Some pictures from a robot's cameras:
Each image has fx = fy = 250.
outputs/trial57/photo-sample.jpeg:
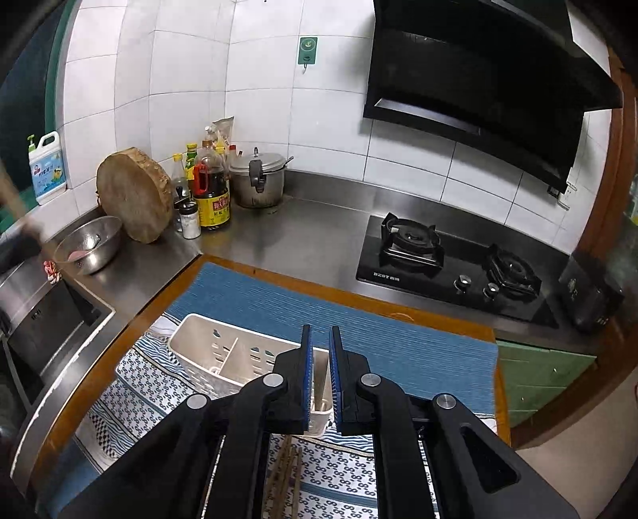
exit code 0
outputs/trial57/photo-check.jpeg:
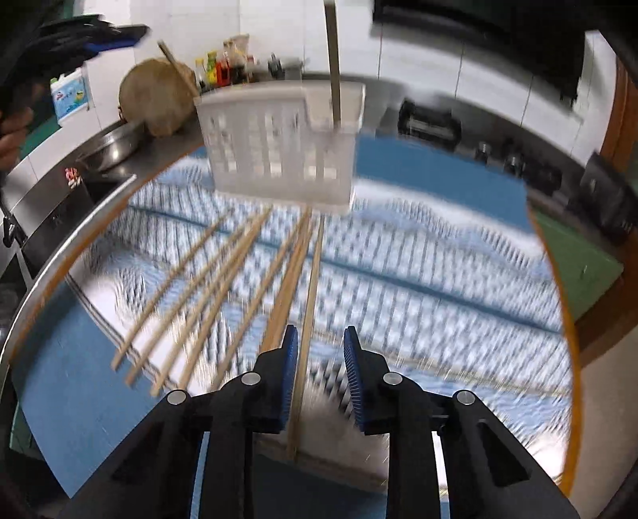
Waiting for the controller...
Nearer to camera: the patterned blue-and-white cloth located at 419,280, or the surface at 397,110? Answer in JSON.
{"value": "patterned blue-and-white cloth located at 419,280"}
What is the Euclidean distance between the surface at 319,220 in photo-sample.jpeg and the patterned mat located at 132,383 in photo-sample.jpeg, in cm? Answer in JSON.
{"value_cm": 76.0}
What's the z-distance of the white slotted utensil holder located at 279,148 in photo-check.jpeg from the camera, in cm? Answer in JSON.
{"value_cm": 23.7}
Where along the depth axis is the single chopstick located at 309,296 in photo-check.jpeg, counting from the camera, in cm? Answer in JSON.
{"value_cm": 21.8}
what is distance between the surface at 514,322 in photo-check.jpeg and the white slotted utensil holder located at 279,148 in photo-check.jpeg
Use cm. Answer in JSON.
{"value_cm": 31.1}
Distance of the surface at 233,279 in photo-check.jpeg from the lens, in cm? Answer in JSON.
{"value_cm": 22.9}
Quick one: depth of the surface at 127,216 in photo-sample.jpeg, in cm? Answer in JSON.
{"value_cm": 60.7}
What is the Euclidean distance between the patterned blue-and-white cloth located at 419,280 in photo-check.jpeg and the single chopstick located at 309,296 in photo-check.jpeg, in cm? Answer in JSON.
{"value_cm": 10.7}
